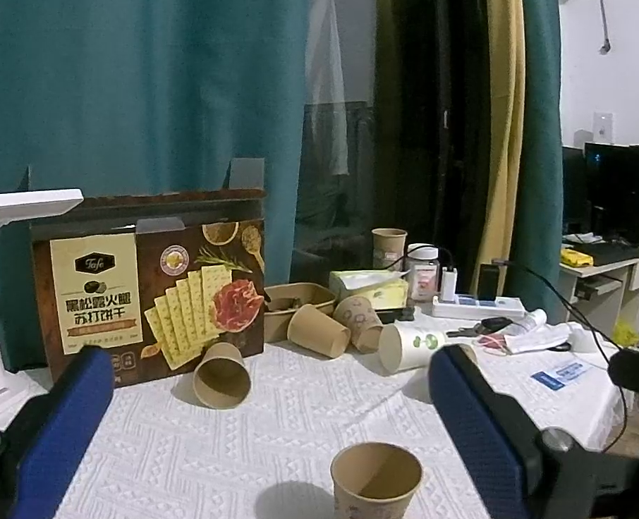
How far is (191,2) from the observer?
22.82 inches

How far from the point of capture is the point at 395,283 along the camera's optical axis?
780 millimetres

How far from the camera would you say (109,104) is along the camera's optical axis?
539mm

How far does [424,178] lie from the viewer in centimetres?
139.5

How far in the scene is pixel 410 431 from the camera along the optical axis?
1.610 ft

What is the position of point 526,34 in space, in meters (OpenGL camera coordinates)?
(0.663, 0.672, -1.099)

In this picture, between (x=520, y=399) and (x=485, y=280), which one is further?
(x=485, y=280)

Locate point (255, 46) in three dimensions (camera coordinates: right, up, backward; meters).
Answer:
(-0.096, 0.337, -0.625)

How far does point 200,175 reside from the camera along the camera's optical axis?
2.250 ft

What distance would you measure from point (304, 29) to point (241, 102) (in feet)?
0.533

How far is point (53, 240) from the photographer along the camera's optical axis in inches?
17.34

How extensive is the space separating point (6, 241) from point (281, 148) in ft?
1.505

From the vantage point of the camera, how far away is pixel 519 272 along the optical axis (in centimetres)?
127.1

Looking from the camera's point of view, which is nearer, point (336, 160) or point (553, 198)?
point (553, 198)

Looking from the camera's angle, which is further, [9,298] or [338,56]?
[338,56]

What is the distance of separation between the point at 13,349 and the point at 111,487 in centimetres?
33.7

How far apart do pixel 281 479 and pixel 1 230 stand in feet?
1.609

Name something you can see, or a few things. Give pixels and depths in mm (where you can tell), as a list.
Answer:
- white tablecloth (203,489): 373 mm
- cracker box (148,292): 531 mm
- brown paper cup (375,496)
